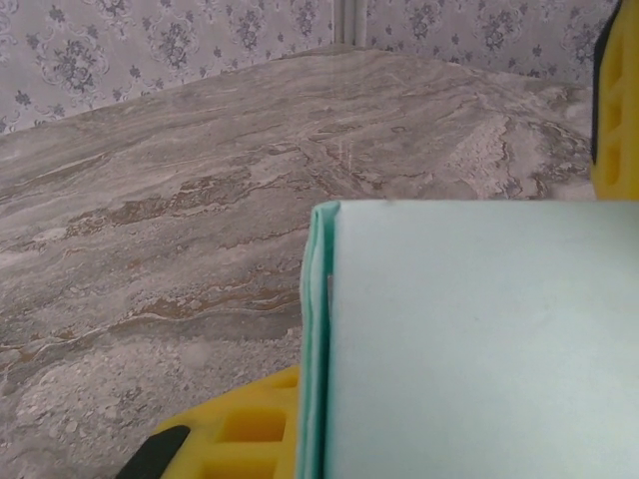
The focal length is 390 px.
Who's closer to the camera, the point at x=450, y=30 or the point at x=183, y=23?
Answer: the point at x=183, y=23
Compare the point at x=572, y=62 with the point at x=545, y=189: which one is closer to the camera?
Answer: the point at x=545, y=189
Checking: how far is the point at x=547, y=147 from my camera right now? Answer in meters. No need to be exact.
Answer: about 0.31 m
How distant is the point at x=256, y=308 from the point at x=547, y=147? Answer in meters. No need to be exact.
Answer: about 0.27 m
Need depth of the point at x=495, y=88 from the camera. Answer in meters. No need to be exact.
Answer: about 0.43 m
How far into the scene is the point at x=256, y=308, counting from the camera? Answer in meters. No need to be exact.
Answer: about 0.18 m
